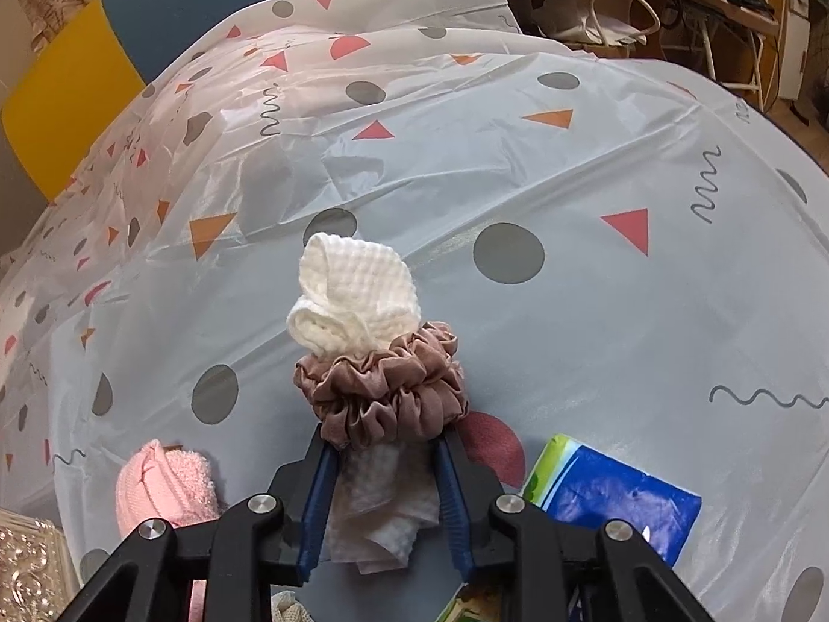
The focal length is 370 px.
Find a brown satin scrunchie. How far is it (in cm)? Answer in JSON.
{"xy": [405, 391], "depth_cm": 10.6}
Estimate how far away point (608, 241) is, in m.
0.138
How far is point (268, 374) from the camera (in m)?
0.163
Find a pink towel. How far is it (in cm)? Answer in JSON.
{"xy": [161, 483], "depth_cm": 11.9}
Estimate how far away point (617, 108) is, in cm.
16.9
